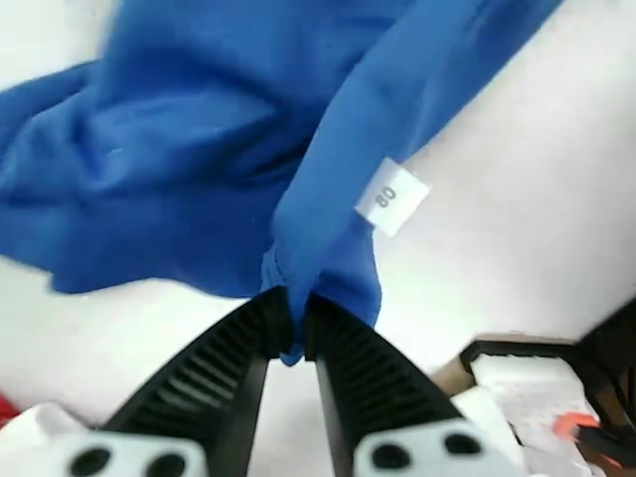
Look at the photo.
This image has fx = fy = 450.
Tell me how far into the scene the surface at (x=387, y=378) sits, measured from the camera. 9.4 centimetres.
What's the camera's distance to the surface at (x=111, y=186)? 17.3 centimetres.
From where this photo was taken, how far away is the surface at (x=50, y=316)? 21.8 centimetres.
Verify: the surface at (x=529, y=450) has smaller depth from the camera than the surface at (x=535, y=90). Nope.
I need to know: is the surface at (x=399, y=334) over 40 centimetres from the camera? Nope.
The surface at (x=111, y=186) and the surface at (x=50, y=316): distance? 8.9 centimetres.
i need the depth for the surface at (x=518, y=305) 23.4 centimetres.
